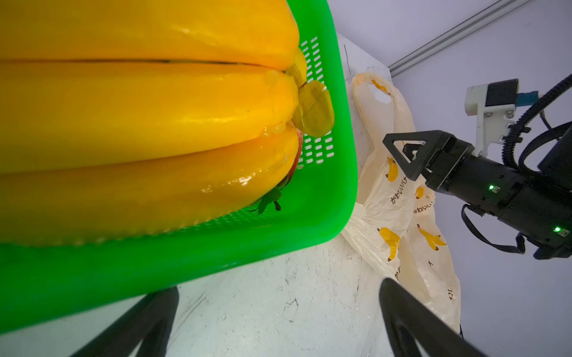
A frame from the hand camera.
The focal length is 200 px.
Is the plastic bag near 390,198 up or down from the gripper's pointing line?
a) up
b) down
b
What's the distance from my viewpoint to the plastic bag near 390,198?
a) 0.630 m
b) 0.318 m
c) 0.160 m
b
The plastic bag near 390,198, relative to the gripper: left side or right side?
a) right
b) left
a
